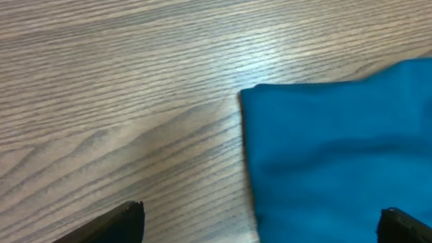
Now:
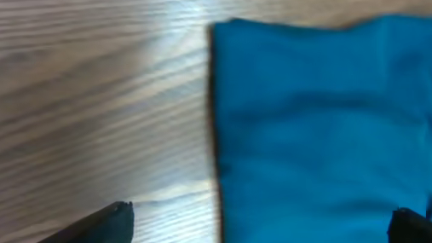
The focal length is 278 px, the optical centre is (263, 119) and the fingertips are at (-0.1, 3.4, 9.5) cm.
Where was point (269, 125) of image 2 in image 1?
[299, 175]
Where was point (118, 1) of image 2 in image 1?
[169, 84]
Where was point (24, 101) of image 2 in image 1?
[102, 167]
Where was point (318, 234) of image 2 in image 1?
out of view
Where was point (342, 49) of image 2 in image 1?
[364, 98]
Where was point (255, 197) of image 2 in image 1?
out of view
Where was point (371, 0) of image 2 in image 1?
[390, 50]
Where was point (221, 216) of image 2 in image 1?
out of view
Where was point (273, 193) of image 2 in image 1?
[309, 242]
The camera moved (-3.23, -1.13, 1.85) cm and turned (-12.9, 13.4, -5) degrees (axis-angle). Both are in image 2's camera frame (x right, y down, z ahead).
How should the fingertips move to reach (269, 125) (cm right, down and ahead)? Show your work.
In image 1: (299, 175)
Lens distortion: small
With the camera's turn undone = (299, 175) rotated by (12.9, -13.4, 5) degrees = (231, 111)
Disparity in x = 231 - 269 = -38 px
Pixels from centre = 231 - 263 = -32 px
Depth = (focal length * move right - pixels from centre * move ahead) / disparity = (278 * (-3.23) - (-32) * 1.85) / (-38) = (-897.94 - (-59.2)) / (-38) = -838.74 / (-38) = 22.1 cm
Right of the camera = (x - centre x) * depth / focal length = (269 - 263) * 22.1 / 278 = 0.5 cm
Down from the camera = (y - centre y) * depth / focal length = (125 - 119) * 22.1 / 278 = 0.5 cm
Offset = (right, down, depth) - fingertips = (0.5, 0.5, 22.1) - (-0.1, 3.4, 9.5) = (0.6, -2.9, 12.6) cm
Between the fingers? no
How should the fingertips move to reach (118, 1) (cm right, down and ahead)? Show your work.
In image 1: (169, 84)
Lens distortion: small
With the camera's turn undone = (169, 84) rotated by (12.9, -13.4, 5) degrees = (87, -5)
Disparity in x = 87 - 118 = -31 px
Pixels from centre = 87 - 263 = -176 px
Depth = (focal length * move right - pixels from centre * move ahead) / disparity = (278 * (-3.23) - (-176) * 1.85) / (-31) = (-897.94 - (-325.6)) / (-31) = -572.34 / (-31) = 18.5 cm
Right of the camera ~ -9.8 cm
Down from the camera ~ -7.9 cm
Offset = (right, down, depth) - fingertips = (-9.8, -7.9, 18.5) - (-0.1, 3.4, 9.5) = (-9.7, -11.3, 9.0) cm
Between the fingers? no
